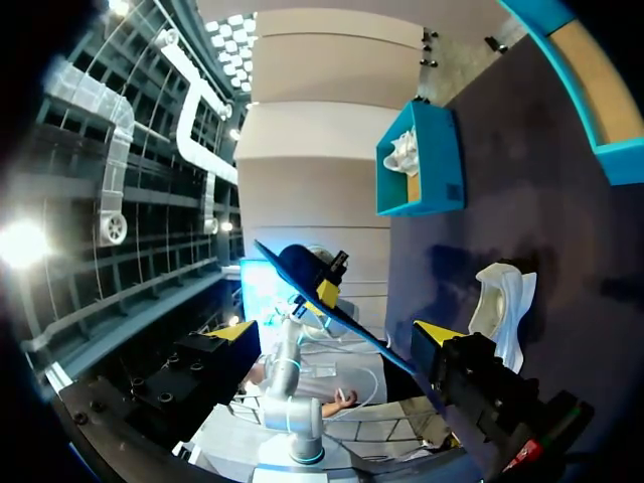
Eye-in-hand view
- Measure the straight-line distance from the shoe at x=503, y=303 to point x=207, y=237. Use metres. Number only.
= 7.20
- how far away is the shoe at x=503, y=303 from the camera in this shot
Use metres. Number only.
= 0.26
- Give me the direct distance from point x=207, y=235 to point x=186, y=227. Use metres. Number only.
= 1.01
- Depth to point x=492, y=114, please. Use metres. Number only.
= 0.31
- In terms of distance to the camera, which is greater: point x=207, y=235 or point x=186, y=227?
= point x=207, y=235
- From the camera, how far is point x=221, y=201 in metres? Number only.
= 6.09
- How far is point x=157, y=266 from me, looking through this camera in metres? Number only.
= 3.92
